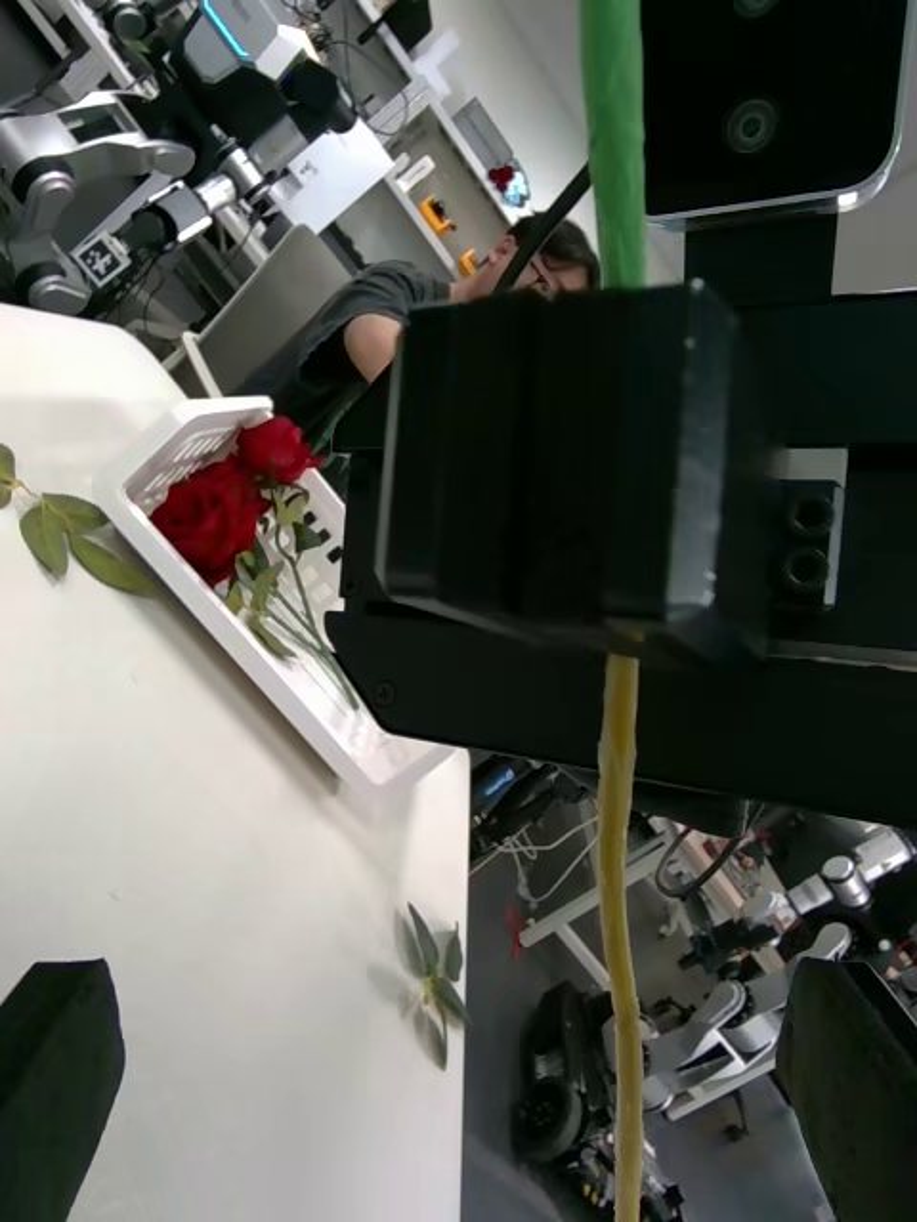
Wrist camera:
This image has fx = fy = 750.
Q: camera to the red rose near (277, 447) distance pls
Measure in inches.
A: 29.4 in
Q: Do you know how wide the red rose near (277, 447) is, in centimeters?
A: 6.2 cm
